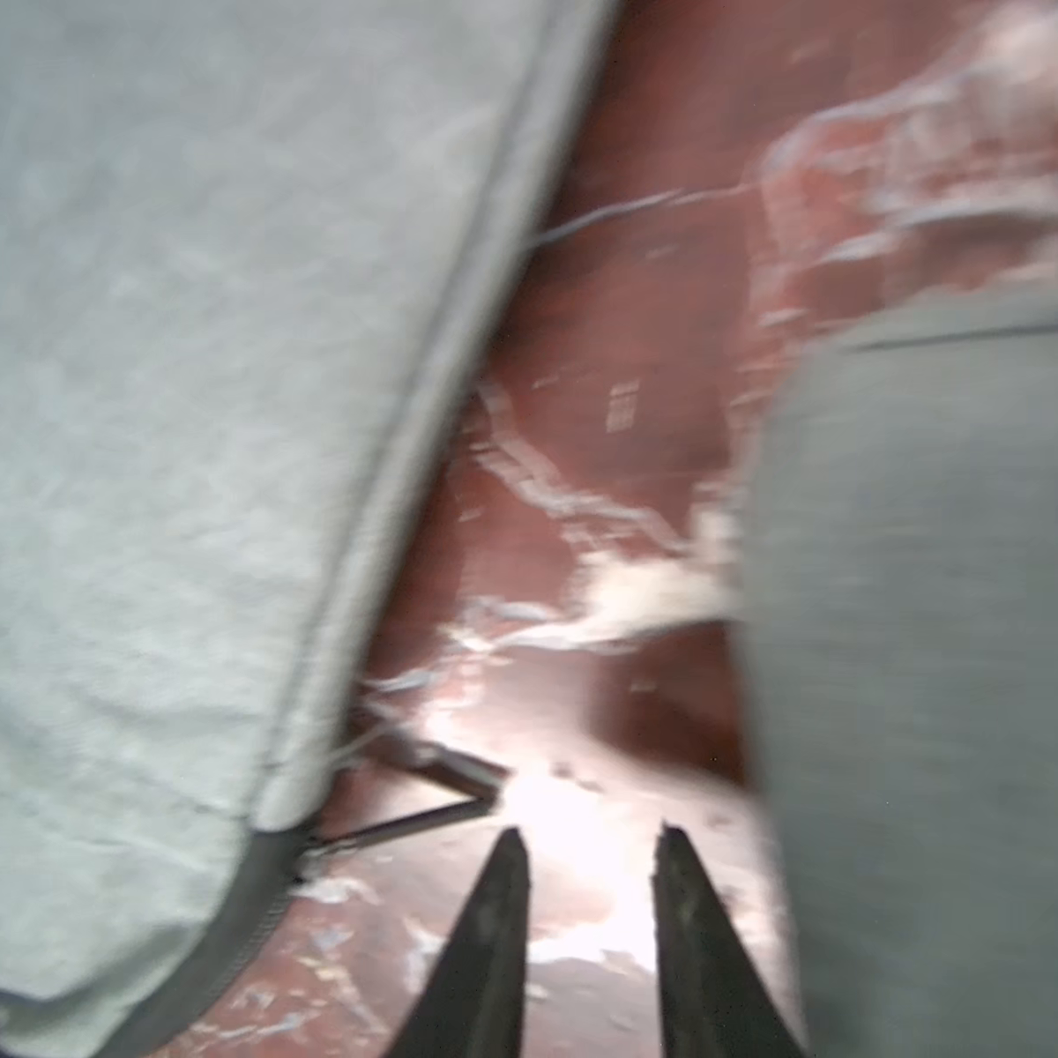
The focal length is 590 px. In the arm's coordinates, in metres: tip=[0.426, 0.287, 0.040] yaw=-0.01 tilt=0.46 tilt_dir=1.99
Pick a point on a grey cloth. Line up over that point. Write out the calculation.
Grey cloth: pixel (141, 240)
Where the gripper would land: (617, 790)
Offset right in the picture ≈ -0.066 m
Offset up in the picture ≈ 0.089 m
Picture right, in the arm's axes = (cos(yaw), sin(yaw)) = (cos(-0.01), sin(-0.01)) = (1.000, -0.010)
Picture up, in the arm's axes = (-sin(yaw), cos(yaw)) = (0.010, 1.000)
Move = offset right × picture right + offset up × picture up = -0.066 × (1.000, -0.010) + 0.089 × (0.010, 1.000) = (-0.065, 0.090) m
Target = tip + move = (0.426, 0.287) + (-0.065, 0.090) = (0.361, 0.377) m
Length of the move = √((-0.065)² + 0.090²) = 0.111 m
Lined up already (within 0.02 m)? 0.111 ≥ 0.02, so no
